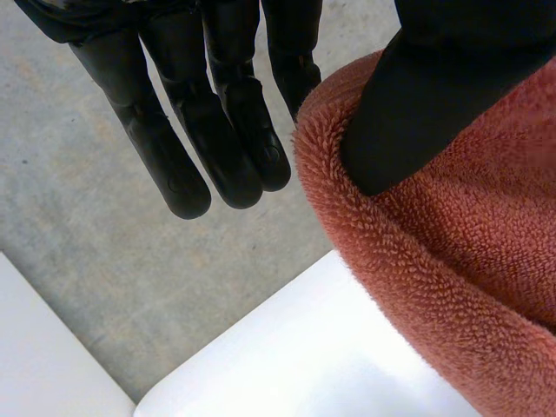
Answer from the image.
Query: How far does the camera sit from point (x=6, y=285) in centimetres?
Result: 55.2 cm
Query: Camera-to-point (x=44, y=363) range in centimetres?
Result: 51.3 cm
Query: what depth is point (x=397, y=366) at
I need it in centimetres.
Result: 31.4 cm
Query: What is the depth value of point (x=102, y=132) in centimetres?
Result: 61.6 cm
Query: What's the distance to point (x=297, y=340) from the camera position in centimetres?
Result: 46.6 cm
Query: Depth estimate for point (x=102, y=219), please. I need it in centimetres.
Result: 62.4 cm
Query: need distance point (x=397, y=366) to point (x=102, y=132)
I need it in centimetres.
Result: 59.8 cm
